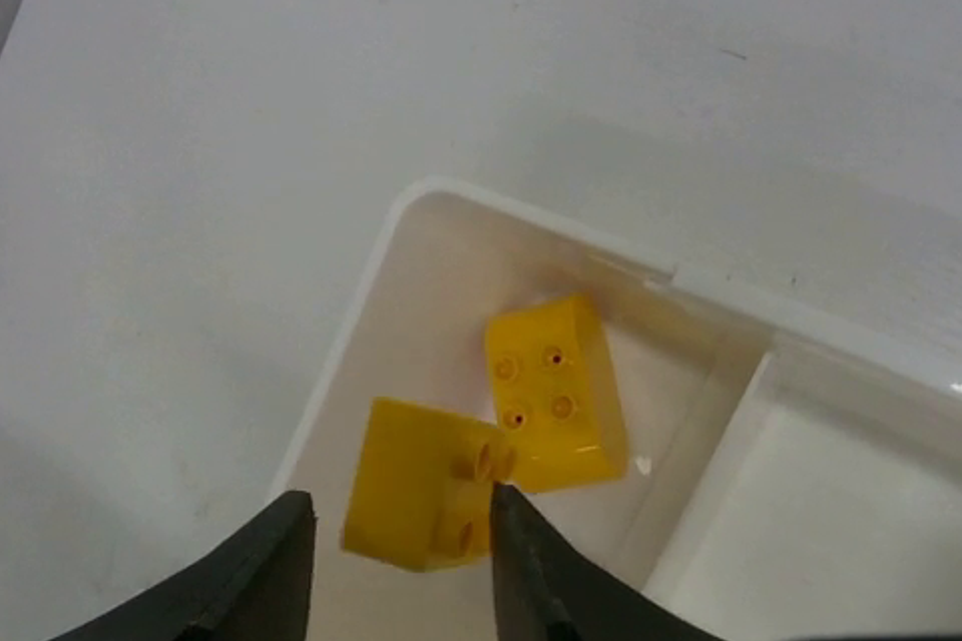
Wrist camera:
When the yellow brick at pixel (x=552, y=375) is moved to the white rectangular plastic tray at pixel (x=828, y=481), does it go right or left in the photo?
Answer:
Right.
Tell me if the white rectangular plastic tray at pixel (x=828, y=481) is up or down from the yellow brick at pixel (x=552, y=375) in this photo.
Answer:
Down.
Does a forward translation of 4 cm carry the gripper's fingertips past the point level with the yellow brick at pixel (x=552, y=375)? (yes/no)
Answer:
No.
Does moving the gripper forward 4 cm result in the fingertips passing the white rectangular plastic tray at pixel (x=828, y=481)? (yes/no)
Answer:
No.
